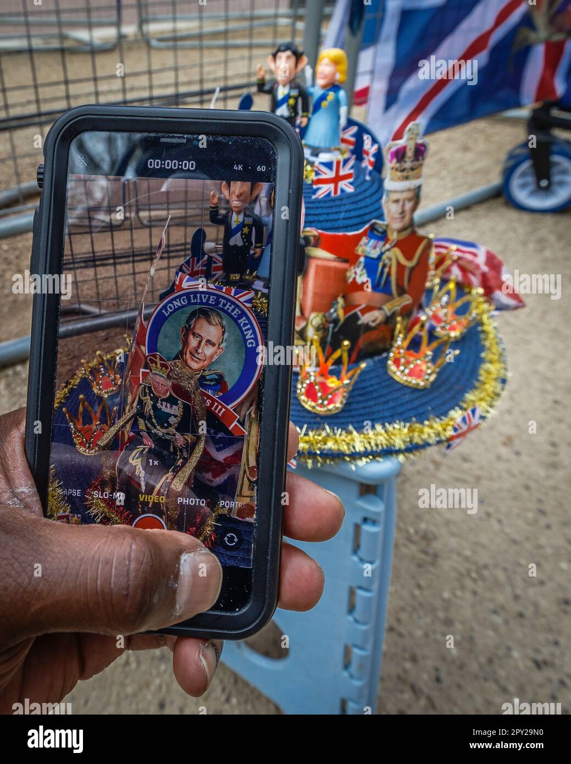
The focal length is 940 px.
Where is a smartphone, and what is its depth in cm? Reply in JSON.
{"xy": [170, 335], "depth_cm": 27.1}
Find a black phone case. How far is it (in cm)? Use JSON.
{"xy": [277, 323], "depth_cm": 26.5}
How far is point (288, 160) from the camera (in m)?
0.260
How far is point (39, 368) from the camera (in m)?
0.270
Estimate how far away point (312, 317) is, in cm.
32.6
